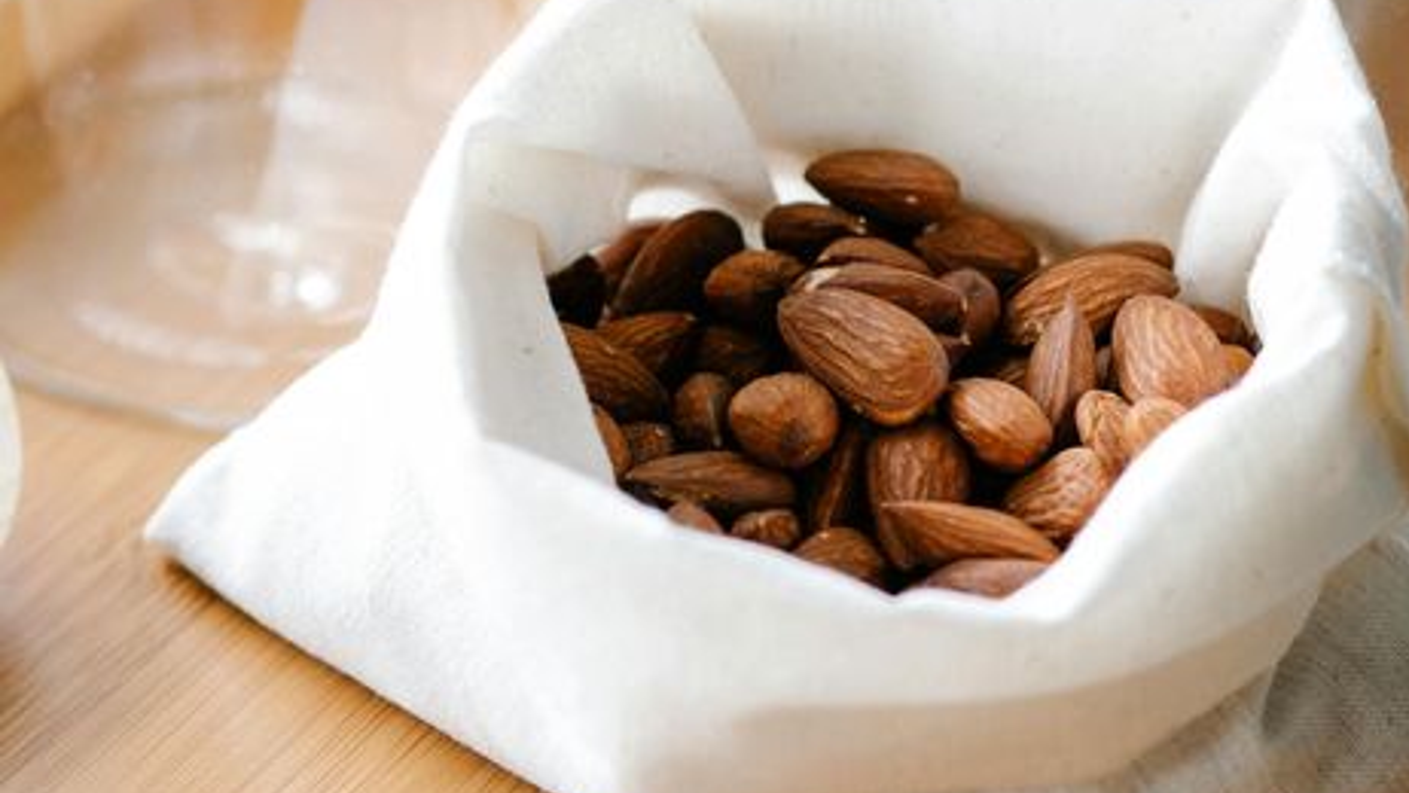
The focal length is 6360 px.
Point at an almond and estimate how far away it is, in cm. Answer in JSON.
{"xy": [965, 532], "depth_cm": 77.6}
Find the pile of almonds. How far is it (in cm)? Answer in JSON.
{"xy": [882, 373], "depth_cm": 78.9}
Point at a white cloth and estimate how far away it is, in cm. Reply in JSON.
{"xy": [837, 684], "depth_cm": 74.9}
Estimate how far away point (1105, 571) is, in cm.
75.0
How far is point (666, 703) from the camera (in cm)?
75.4
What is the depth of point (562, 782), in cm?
79.2
